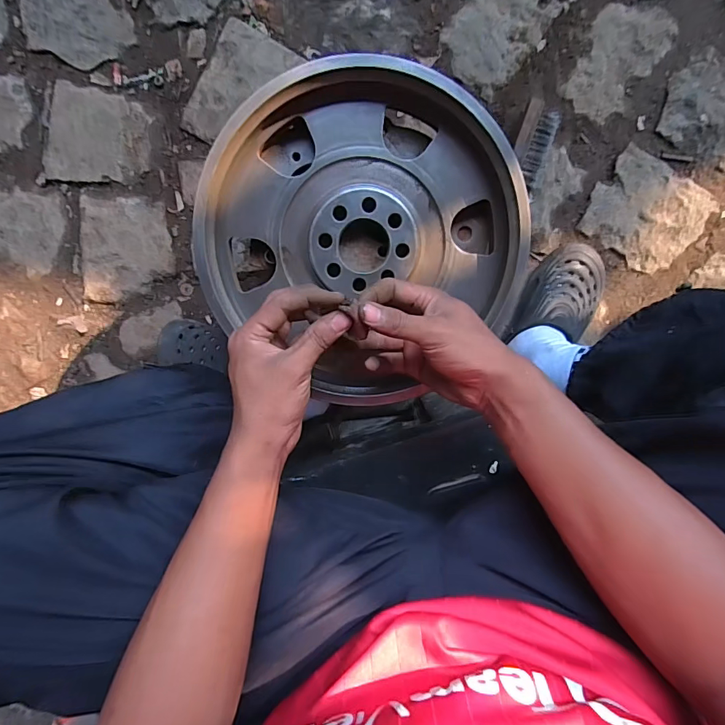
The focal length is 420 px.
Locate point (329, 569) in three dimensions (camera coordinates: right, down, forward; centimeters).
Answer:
(-2.8, 17.6, 36.1)

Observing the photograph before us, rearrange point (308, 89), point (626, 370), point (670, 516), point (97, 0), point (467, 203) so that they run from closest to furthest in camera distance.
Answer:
point (670, 516) → point (308, 89) → point (467, 203) → point (626, 370) → point (97, 0)

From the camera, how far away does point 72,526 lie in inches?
12.12

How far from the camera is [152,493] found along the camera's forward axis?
37.2cm

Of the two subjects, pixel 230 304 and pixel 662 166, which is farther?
pixel 662 166

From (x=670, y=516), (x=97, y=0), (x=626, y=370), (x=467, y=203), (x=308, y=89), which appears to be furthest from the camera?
(x=97, y=0)

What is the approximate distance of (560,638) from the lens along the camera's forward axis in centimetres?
30.1

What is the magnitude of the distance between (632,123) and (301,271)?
601 millimetres

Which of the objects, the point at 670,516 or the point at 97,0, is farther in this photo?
the point at 97,0

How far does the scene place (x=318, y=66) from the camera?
36.2cm

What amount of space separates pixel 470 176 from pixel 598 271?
1.120 ft

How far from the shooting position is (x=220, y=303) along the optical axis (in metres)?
0.403

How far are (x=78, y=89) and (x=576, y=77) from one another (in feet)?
2.490

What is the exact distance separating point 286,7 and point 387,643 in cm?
81.6

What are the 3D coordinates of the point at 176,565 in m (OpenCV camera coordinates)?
(-0.130, 0.142, 0.297)

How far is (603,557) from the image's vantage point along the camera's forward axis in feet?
0.971

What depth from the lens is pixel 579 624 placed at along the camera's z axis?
32.3 cm

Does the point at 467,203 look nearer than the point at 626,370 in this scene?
Yes

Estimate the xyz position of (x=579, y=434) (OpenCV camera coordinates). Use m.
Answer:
(0.157, 0.052, 0.308)

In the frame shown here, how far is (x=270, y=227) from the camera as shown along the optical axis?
1.356 ft

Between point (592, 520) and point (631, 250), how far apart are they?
1.817 feet

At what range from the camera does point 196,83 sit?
642 mm

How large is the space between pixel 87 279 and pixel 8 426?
36.4 centimetres
